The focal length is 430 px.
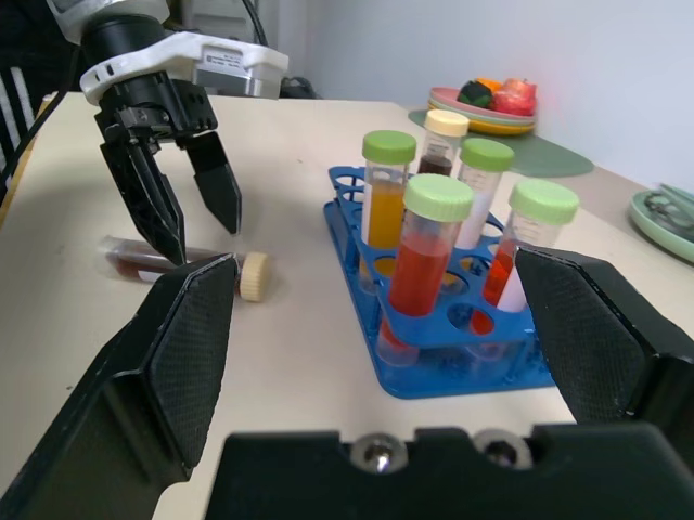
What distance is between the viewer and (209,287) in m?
0.09

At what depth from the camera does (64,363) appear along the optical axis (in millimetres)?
235

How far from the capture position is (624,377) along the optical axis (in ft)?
0.22

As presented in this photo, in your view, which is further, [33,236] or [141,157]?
[33,236]

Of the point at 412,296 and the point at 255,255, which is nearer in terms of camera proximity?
the point at 412,296

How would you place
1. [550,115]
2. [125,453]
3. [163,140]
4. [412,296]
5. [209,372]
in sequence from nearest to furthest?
[125,453]
[209,372]
[412,296]
[163,140]
[550,115]

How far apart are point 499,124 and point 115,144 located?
0.63 metres

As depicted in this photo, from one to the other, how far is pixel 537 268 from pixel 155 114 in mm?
224

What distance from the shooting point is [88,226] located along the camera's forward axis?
34.8 cm

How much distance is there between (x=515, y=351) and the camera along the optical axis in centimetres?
25.2

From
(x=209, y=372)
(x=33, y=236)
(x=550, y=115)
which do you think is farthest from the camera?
(x=550, y=115)

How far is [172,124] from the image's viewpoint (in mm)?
245

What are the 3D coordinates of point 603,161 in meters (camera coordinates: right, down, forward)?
(0.409, -0.155, 0.674)

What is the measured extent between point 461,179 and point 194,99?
0.18 meters

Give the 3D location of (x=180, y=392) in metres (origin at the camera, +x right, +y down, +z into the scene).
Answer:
(-0.026, 0.021, 0.069)

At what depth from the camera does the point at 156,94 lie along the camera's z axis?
23.7 cm

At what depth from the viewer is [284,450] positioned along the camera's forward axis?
0.159 ft

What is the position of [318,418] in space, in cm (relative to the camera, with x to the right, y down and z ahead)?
(-1.3, 8.4, 22.7)

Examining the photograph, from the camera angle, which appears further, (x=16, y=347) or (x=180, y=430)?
(x=16, y=347)

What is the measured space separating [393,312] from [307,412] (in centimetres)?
7.0

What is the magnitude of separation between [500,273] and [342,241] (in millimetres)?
141

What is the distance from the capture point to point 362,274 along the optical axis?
294mm

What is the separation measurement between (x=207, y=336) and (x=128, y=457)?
0.03 metres
